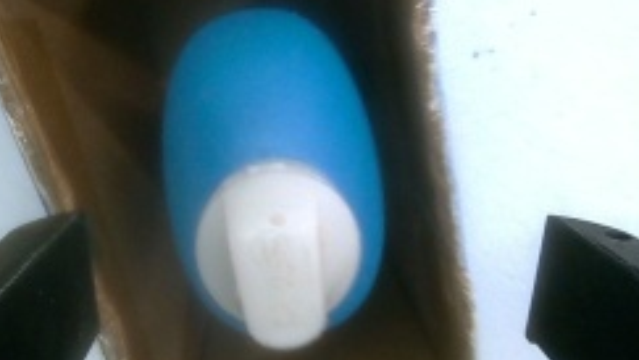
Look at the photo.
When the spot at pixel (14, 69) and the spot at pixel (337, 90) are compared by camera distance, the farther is the spot at pixel (337, 90).
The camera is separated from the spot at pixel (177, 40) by 28.1 cm.
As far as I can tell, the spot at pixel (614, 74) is 30.5 cm from the camera.
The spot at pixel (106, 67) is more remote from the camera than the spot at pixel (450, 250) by 5.4 cm.
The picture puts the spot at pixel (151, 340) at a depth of 17.3 cm.
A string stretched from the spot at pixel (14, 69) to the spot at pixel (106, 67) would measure 7.4 cm.
